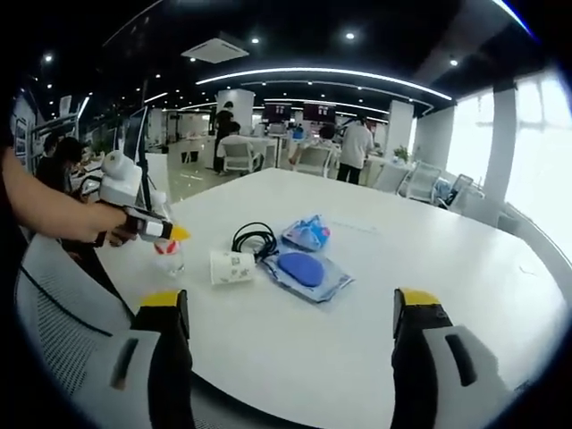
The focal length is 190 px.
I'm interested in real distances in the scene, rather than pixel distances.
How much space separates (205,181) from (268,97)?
4295 mm

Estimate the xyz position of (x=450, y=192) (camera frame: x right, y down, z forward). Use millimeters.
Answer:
(2248, -250, 1912)

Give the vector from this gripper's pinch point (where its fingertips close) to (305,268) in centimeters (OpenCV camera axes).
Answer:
(2.2, 6.8, 26.1)

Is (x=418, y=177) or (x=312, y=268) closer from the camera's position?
(x=312, y=268)

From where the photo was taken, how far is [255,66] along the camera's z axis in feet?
11.72

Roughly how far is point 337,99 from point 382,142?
82.69 inches

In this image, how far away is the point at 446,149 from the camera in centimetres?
323.2

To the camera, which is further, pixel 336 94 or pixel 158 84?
pixel 336 94

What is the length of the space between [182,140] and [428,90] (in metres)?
6.79

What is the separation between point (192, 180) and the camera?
10.869ft

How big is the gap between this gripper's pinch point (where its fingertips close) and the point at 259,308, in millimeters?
213

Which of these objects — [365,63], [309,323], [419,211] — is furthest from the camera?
[365,63]

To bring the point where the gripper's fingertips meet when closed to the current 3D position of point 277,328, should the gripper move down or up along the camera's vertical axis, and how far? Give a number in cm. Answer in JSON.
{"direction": "down", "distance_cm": 13.5}

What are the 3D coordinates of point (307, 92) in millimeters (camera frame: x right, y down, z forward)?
(597, -4034, 5540)

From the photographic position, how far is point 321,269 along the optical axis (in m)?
0.39

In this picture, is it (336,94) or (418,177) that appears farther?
(336,94)

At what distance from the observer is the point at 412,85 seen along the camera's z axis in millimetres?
2779

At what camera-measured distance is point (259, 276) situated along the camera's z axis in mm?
371

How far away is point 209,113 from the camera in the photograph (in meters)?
5.27

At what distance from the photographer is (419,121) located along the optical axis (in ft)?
14.79

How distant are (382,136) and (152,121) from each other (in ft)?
24.46

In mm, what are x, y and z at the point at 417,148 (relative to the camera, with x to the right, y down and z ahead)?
(3973, -1914, 4648)

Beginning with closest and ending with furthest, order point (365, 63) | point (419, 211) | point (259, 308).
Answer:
point (259, 308)
point (419, 211)
point (365, 63)

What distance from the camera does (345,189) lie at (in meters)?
1.00

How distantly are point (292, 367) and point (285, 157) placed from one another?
187.56 inches

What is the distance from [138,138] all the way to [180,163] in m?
5.09

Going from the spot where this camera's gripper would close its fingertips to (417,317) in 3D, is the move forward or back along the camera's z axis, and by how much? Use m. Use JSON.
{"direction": "back", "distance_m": 0.062}
